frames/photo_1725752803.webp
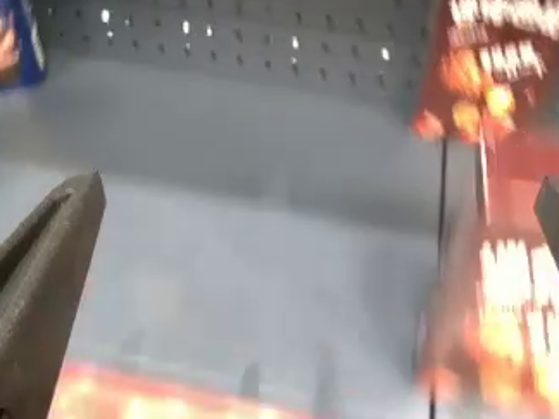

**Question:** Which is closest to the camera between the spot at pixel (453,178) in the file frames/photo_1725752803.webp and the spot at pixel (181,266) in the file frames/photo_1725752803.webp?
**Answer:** Comparing how far the spot at pixel (453,178) in the file frames/photo_1725752803.webp and the spot at pixel (181,266) in the file frames/photo_1725752803.webp are from the camera, the nearer is the spot at pixel (181,266) in the file frames/photo_1725752803.webp.

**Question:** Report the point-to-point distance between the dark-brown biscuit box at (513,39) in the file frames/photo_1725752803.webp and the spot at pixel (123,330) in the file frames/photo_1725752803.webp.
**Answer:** The dark-brown biscuit box at (513,39) in the file frames/photo_1725752803.webp and the spot at pixel (123,330) in the file frames/photo_1725752803.webp sit about 0.330 m from each other.

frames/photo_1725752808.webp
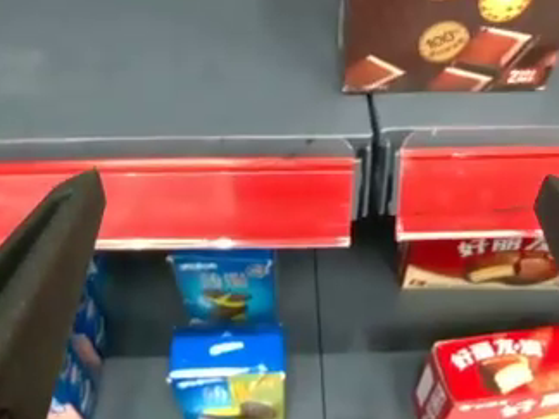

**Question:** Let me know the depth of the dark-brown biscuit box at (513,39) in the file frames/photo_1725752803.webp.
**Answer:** The dark-brown biscuit box at (513,39) in the file frames/photo_1725752803.webp lies at roughly 0.403 m from the camera.

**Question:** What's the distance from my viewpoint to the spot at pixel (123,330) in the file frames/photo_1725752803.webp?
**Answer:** The distance between the lens and the spot at pixel (123,330) in the file frames/photo_1725752803.webp is 0.318 m.

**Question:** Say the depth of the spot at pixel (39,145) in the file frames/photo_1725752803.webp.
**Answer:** Measured from the camera, the spot at pixel (39,145) in the file frames/photo_1725752803.webp is 0.426 m away.

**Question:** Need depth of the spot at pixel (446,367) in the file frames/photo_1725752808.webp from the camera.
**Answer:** The spot at pixel (446,367) in the file frames/photo_1725752808.webp appears at a camera distance of 0.469 m.

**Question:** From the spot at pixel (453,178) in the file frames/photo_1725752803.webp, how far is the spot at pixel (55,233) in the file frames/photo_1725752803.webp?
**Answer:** distance from the spot at pixel (453,178) in the file frames/photo_1725752803.webp to the spot at pixel (55,233) in the file frames/photo_1725752803.webp is roughly 0.356 m

